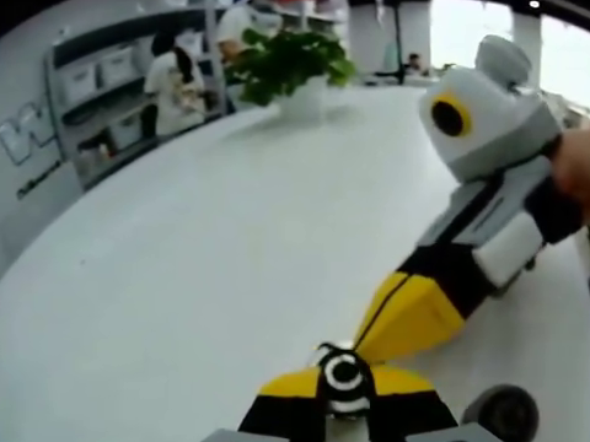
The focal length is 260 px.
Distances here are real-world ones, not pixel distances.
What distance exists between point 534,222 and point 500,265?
0.073 feet

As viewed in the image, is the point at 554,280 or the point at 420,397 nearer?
the point at 420,397

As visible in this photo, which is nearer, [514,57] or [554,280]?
[514,57]

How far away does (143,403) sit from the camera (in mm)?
127

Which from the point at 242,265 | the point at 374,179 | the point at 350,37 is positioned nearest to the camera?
the point at 242,265

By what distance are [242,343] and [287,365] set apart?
0.036 metres

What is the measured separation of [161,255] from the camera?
272 mm

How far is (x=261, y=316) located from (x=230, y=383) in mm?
55

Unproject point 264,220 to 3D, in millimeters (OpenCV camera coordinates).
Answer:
(-33, -1, 285)

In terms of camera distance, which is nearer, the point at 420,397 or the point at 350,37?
the point at 420,397

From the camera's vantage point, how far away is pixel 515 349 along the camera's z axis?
0.105 meters

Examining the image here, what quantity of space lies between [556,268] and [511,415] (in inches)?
6.33

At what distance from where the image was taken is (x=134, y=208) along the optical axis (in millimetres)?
428

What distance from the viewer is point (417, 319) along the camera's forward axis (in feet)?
0.285

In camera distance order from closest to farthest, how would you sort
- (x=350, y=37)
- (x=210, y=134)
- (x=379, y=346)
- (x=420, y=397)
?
(x=420, y=397) < (x=379, y=346) < (x=210, y=134) < (x=350, y=37)

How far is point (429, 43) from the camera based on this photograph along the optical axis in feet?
11.131

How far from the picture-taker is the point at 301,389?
3.28 inches

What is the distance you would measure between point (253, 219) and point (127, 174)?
0.666 metres

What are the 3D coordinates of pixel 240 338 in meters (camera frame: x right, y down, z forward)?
(-0.040, 0.079, 0.164)

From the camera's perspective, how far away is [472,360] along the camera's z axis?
0.111m

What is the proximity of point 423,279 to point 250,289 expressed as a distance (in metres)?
0.144

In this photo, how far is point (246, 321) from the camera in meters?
0.176

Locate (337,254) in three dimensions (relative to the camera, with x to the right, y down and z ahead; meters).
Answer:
(0.035, 0.028, 0.216)
